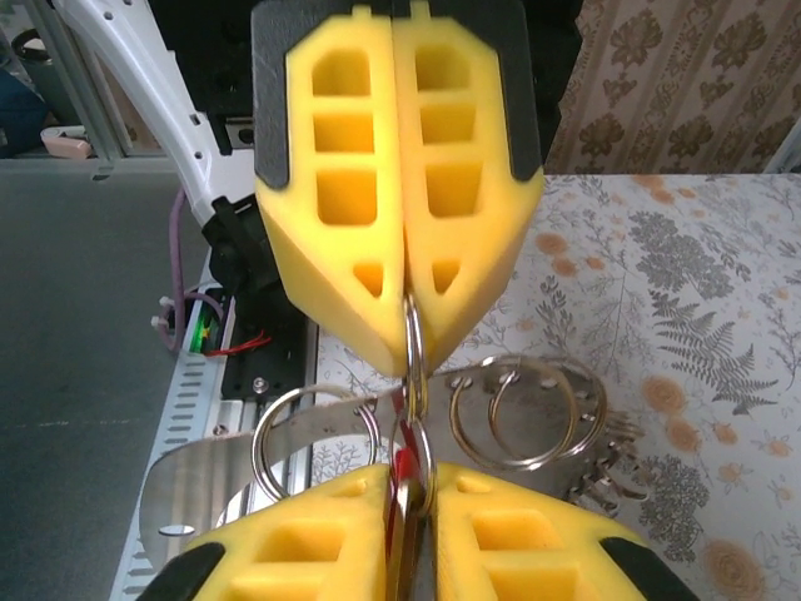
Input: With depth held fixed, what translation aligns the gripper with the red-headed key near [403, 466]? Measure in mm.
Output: Left 1 mm and up 11 mm
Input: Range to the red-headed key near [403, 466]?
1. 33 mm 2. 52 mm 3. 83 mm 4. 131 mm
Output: 3.
